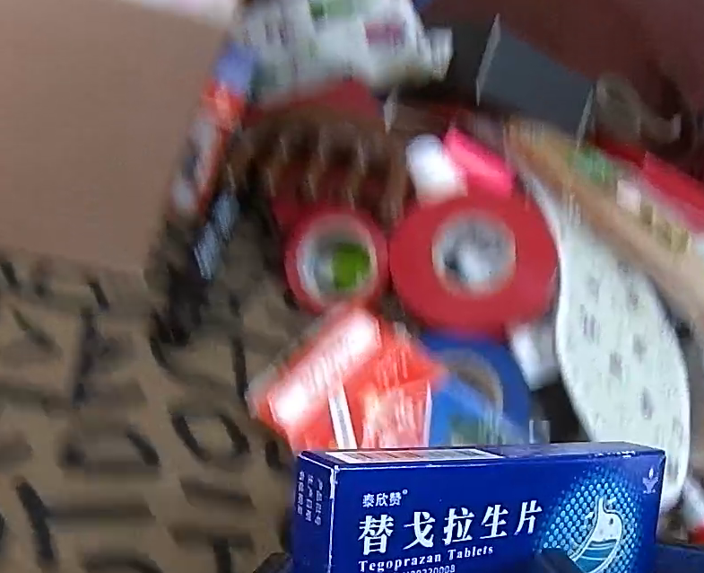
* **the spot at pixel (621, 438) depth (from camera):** 0.25m
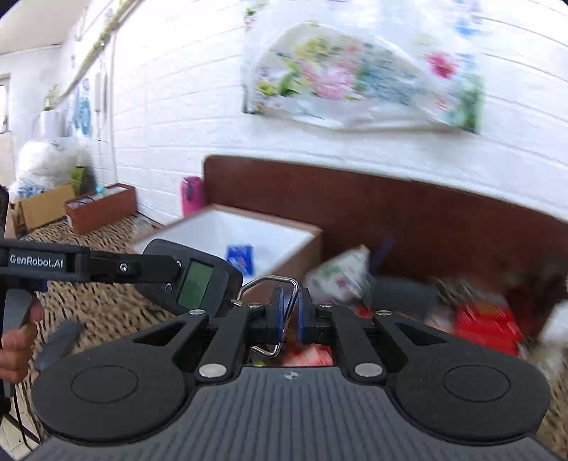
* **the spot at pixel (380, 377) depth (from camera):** 0.05m
